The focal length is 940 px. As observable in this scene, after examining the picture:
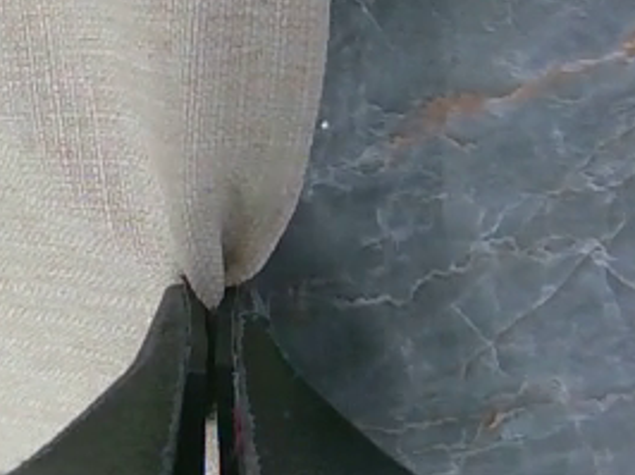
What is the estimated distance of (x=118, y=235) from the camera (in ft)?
0.645

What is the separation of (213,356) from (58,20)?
0.091 metres

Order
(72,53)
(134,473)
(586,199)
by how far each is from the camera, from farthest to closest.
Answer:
1. (586,199)
2. (72,53)
3. (134,473)

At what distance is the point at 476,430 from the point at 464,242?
5.7cm

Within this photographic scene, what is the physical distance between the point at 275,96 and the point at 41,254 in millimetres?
61

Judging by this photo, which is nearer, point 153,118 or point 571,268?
point 153,118

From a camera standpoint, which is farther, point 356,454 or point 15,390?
point 15,390

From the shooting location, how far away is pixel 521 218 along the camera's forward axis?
0.737ft

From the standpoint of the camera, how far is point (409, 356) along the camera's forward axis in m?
0.238

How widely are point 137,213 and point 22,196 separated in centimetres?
2.5

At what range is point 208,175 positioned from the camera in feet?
0.620

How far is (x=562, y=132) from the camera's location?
0.707 feet

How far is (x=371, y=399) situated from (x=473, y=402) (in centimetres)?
2.7

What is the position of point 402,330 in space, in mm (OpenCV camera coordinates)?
(20, 22, 234)

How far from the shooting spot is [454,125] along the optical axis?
0.210 meters

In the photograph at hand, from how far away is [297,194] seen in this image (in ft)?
0.685

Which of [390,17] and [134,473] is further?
[390,17]

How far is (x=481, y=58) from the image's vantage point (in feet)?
0.668

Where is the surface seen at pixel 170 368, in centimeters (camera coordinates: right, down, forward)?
(-1.7, 1.5, 10.7)

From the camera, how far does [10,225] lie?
19.5cm

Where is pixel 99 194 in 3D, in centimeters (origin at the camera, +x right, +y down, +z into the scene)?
(-4.6, -0.9, 19.2)

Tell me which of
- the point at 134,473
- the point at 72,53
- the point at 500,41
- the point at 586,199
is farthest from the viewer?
the point at 586,199

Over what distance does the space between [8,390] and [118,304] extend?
0.119 feet
